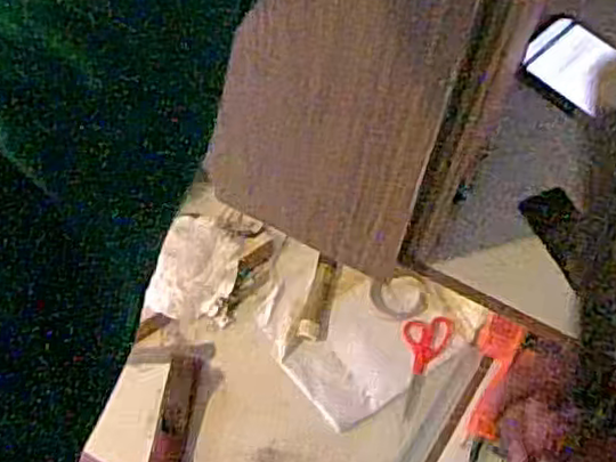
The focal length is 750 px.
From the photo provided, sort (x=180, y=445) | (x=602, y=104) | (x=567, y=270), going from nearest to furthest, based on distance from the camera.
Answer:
(x=567, y=270) < (x=602, y=104) < (x=180, y=445)

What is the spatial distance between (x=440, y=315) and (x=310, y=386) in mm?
235

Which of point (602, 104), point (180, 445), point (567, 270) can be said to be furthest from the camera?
point (180, 445)

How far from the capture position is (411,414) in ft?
3.685

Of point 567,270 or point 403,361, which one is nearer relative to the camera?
point 567,270

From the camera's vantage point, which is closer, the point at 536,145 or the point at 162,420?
the point at 536,145

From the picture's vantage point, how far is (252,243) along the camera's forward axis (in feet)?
4.053

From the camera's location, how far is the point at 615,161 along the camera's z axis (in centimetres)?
62.7

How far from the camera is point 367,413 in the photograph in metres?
1.139

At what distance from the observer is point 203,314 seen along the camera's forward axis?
1.189 m

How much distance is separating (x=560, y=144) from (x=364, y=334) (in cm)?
61.1

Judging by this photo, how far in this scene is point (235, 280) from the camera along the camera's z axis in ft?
3.983

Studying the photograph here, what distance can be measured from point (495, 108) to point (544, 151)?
0.052m

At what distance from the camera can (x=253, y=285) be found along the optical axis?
3.986 ft

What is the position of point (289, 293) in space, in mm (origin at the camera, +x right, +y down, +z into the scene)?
(-31, 102, 1211)

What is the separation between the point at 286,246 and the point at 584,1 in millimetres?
664

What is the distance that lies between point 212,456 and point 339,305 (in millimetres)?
307

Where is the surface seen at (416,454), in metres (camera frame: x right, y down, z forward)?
(0.156, 0.323, 1.086)

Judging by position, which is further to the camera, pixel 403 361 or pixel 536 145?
pixel 403 361

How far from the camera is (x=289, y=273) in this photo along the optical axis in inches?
48.09

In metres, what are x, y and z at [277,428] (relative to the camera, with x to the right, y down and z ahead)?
(-0.046, 0.303, 1.141)

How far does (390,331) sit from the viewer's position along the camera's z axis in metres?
1.192

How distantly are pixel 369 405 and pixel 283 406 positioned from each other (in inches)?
5.15
